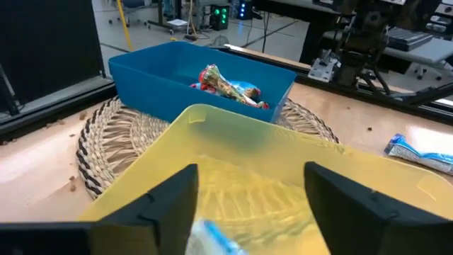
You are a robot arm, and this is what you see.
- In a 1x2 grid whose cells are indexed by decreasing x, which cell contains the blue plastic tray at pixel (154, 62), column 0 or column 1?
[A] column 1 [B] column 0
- A
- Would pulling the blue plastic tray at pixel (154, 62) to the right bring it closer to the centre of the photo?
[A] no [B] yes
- B
